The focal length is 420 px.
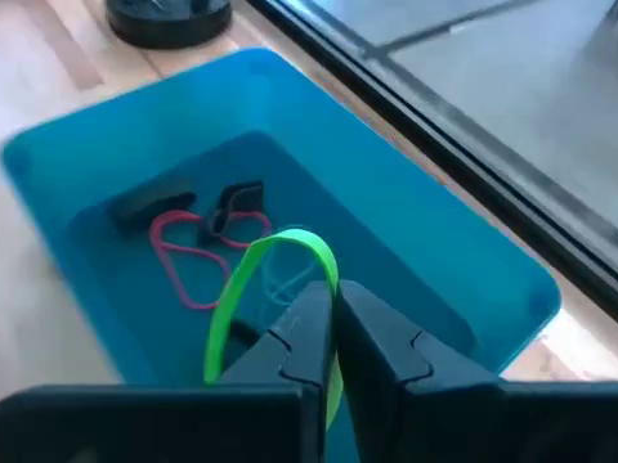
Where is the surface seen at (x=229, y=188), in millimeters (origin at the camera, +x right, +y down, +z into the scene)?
(-52, -29, 277)

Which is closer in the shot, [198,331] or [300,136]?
[198,331]

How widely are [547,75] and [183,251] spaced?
2292 mm

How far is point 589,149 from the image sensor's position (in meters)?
1.73

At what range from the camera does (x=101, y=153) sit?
10.60 inches

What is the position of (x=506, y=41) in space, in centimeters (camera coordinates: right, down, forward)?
(103.0, -99.1, 218.8)

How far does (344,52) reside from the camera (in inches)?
15.71

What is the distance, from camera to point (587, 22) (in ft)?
7.73

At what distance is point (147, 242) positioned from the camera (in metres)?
0.27

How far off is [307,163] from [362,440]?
25.2 centimetres

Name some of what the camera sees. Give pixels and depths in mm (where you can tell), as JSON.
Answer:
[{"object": "green band", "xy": [264, 278]}, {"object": "bin", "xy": [456, 278], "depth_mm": 253}]

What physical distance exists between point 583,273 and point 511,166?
1.51 m

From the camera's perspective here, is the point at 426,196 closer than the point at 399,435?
No

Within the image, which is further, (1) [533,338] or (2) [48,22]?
(2) [48,22]

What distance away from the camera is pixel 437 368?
2.50 inches

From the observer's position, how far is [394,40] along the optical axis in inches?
83.08

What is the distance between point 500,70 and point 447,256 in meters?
2.13

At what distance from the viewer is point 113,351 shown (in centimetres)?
22.0
